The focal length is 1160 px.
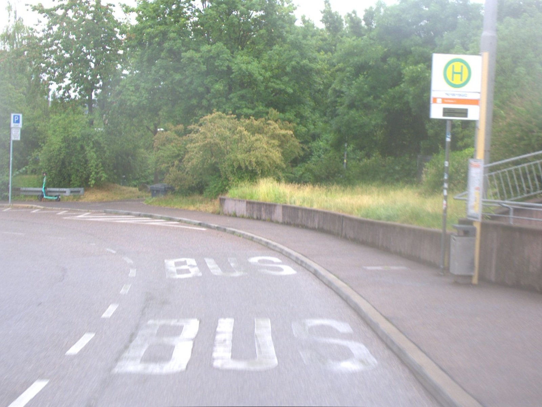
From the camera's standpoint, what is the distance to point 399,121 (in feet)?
178

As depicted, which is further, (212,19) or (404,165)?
(404,165)

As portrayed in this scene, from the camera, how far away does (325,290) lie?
56.2 feet

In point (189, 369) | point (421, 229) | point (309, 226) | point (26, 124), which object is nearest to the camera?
point (189, 369)

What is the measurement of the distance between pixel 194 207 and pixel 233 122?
3.72 metres

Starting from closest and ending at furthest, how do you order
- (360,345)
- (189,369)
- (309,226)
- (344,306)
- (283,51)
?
(189,369) < (360,345) < (344,306) < (309,226) < (283,51)

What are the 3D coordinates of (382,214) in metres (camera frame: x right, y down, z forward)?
(2.43, 0.24, 25.37)

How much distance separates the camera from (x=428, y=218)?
22.7 m

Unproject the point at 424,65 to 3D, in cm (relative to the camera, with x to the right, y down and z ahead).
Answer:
(624, -559, 4729)

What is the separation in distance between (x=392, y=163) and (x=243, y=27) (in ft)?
39.7

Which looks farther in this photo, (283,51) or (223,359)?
(283,51)

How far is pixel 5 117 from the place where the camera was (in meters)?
52.5

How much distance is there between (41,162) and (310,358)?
40.6 m

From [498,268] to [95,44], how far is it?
37.9 meters

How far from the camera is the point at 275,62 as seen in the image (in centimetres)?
4525

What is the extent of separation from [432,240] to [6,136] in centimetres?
3540

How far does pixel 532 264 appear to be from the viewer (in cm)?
1638

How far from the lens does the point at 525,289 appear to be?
16476 millimetres

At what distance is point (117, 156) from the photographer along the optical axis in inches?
2016

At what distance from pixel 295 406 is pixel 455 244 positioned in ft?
36.9

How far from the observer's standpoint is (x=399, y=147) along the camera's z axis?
185ft

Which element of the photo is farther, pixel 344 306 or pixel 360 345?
pixel 344 306

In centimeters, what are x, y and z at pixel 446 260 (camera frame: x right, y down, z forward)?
(299, 96, 1985)
